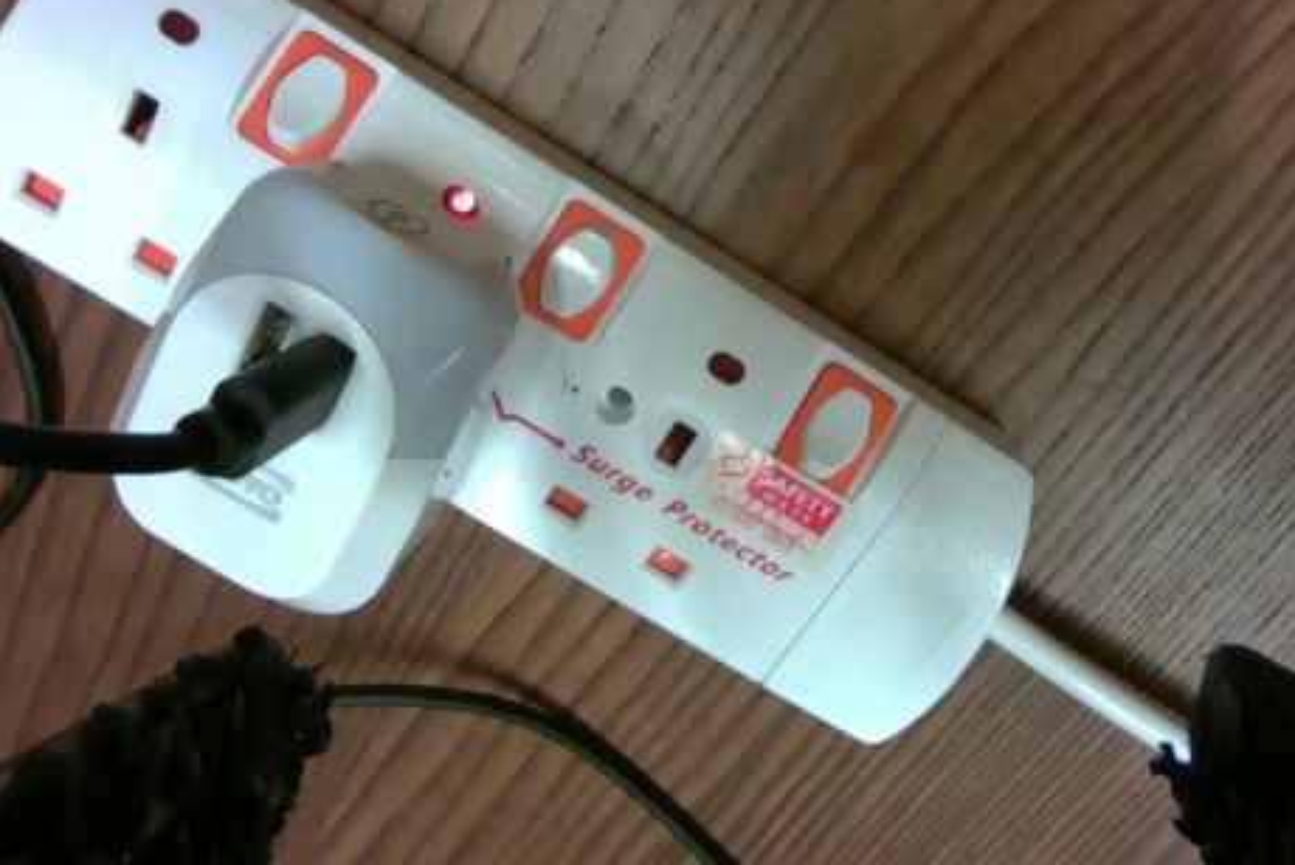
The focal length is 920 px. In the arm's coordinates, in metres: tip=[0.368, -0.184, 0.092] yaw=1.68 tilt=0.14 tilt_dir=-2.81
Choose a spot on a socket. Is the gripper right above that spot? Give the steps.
Socket: at (792, 455)
Spot straight below the gripper: (770, 431)
Offset right in the image ≈ 0.004 m
Offset up in the image ≈ -0.004 m
Image right, in the arm's axes = (cos(yaw), sin(yaw)) = (cos(1.68), sin(1.68)) = (-0.109, 0.994)
Image up, in the arm's axes = (-sin(yaw), cos(yaw)) = (-0.994, -0.109)
Move = offset right × image right + offset up × image up = 0.004 × (-0.109, 0.994) + (-0.004) × (-0.994, -0.109) = (0.004, 0.004) m
Target = tip + move = (0.368, -0.184) + (0.004, 0.004) = (0.372, -0.180) m
Length of the move = √(0.004² + 0.004²) = 0.006 m
Lined up (within 0.02 m)? 0.006 < 0.02, so yes
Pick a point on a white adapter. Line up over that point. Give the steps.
White adapter: at (313, 429)
Spot straight below the gripper: (770, 431)
Offset right in the image ≈ -0.065 m
Offset up in the image ≈ 0.013 m
Image right, in the arm's axes = (cos(yaw), sin(yaw)) = (cos(1.68), sin(1.68)) = (-0.109, 0.994)
Image up, in the arm's axes = (-sin(yaw), cos(yaw)) = (-0.994, -0.109)
Move = offset right × image right + offset up × image up = -0.065 × (-0.109, 0.994) + 0.013 × (-0.994, -0.109) = (-0.006, -0.066) m
Target = tip + move = (0.368, -0.184) + (-0.006, -0.066) = (0.362, -0.250) m
Length of the move = √((-0.006)² + (-0.066)²) = 0.066 m
Already lined up (within 0.02 m)? 0.066 ≥ 0.02, so no
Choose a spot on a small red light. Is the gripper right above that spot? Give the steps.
Small red light: at (460, 204)
Spot straight below the gripper: (770, 431)
Offset right in the image ≈ -0.054 m
Offset up in the image ≈ 0.040 m
Image right, in the arm's axes = (cos(yaw), sin(yaw)) = (cos(1.68), sin(1.68)) = (-0.109, 0.994)
Image up, in the arm's axes = (-sin(yaw), cos(yaw)) = (-0.994, -0.109)
Move = offset right × image right + offset up × image up = -0.054 × (-0.109, 0.994) + 0.040 × (-0.994, -0.109) = (-0.034, -0.058) m
Target = tip + move = (0.368, -0.184) + (-0.034, -0.058) = (0.334, -0.242) m
Length of the move = √((-0.034)² + (-0.058)²) = 0.067 m
Lined up (within 0.02 m)? 0.067 ≥ 0.02, so no
